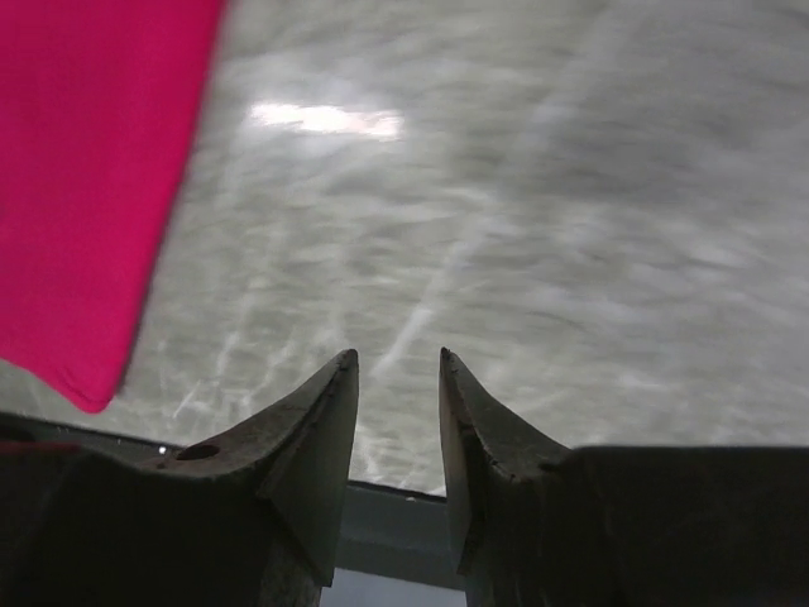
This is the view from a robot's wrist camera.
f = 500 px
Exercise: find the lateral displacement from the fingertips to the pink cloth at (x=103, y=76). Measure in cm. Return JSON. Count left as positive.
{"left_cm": 12.1}
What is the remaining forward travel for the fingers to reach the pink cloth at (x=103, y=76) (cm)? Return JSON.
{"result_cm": 11.3}
